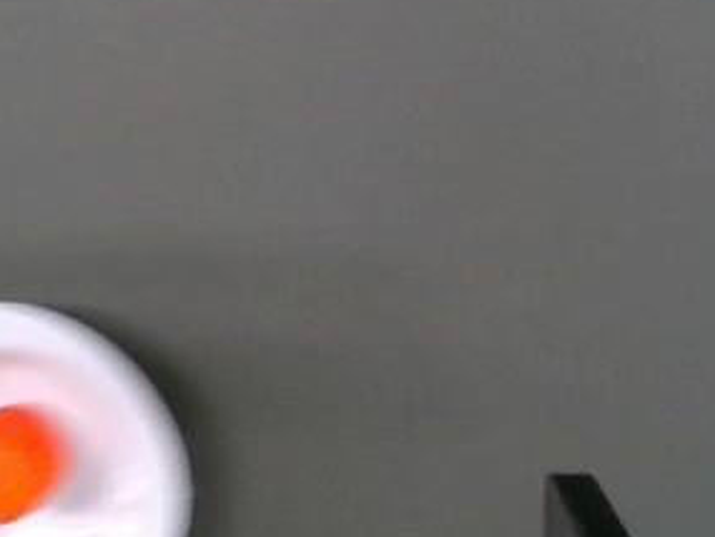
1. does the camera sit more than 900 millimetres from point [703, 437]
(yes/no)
no
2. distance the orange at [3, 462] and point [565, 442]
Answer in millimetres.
328 millimetres
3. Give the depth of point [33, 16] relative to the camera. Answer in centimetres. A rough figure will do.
55 centimetres
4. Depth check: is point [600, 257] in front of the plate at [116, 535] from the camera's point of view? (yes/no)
yes
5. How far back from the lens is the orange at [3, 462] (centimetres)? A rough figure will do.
58 centimetres
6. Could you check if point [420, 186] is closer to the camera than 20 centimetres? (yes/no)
no
